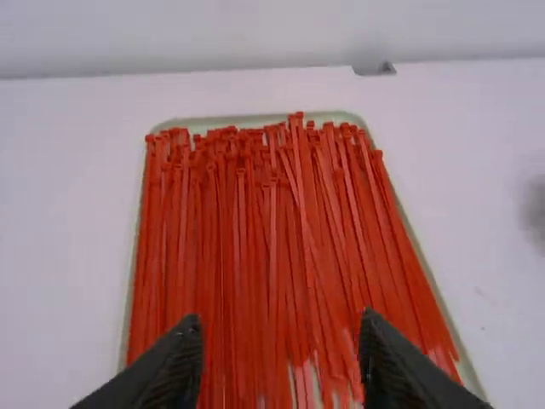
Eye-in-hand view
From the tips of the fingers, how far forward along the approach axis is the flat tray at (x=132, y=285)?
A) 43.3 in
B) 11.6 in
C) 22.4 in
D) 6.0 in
D)

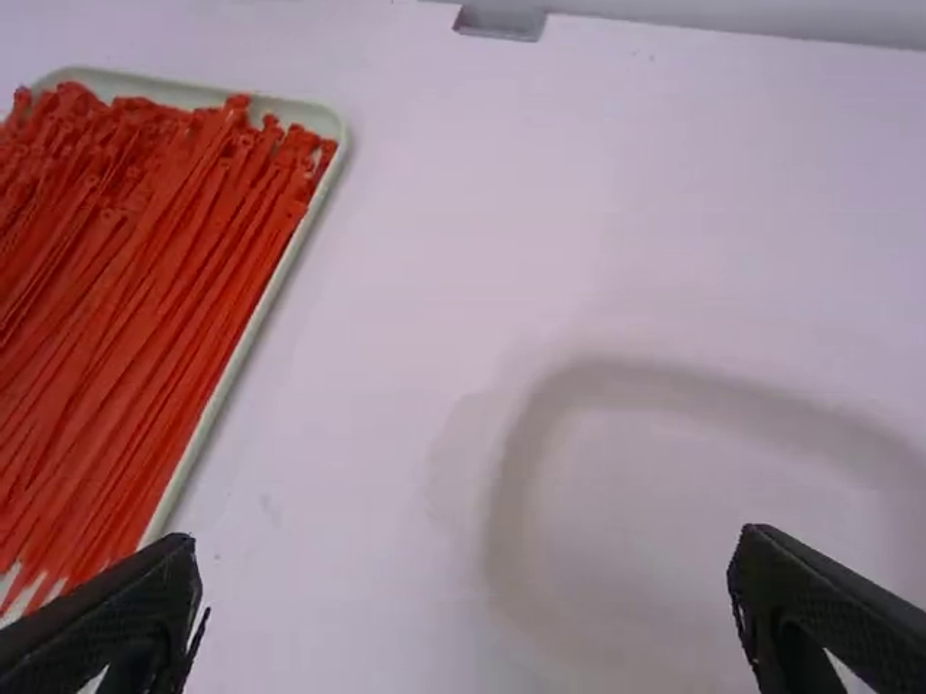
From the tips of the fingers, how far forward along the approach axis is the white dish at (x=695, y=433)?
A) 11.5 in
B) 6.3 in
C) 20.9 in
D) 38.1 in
B)

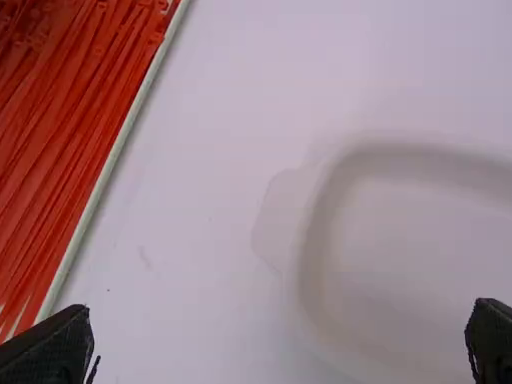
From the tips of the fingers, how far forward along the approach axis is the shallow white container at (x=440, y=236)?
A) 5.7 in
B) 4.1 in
A)

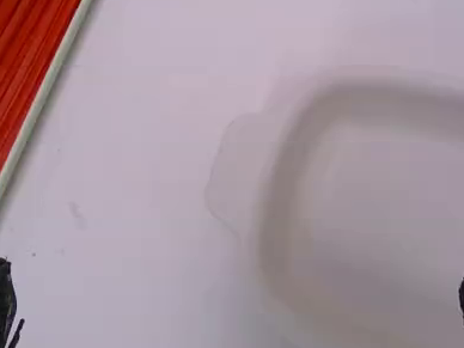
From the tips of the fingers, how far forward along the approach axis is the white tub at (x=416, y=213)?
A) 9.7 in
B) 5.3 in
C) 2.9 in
B)

